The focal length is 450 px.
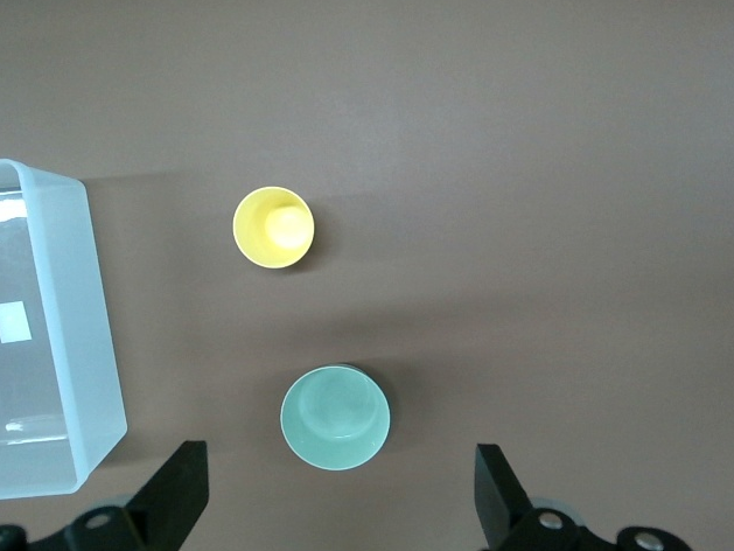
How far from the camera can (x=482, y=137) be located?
0.49m

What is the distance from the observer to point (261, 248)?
48.9 cm

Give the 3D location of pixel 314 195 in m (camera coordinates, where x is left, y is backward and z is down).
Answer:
(0.058, -0.507, -0.089)

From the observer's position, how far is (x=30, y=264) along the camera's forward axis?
0.52 meters

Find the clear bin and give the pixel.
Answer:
[96, 344]

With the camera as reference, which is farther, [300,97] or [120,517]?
[300,97]

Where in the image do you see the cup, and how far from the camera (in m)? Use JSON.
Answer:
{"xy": [272, 228], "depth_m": 0.506}

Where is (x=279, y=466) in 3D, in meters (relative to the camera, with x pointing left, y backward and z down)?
(0.108, -0.557, 0.236)

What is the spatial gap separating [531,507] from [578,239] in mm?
453

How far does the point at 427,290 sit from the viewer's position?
1.707ft

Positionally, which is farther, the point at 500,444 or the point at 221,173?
the point at 500,444

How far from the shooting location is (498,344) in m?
0.53

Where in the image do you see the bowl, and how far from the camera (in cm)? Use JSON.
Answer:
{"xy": [335, 417], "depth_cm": 54.2}

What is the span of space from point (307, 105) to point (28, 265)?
0.37 meters

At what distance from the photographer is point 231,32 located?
0.48 metres

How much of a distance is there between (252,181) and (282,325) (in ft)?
0.55

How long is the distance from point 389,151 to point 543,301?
24.6cm

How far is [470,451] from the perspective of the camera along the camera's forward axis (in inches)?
21.57

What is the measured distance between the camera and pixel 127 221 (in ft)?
1.68

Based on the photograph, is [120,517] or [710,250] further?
[710,250]
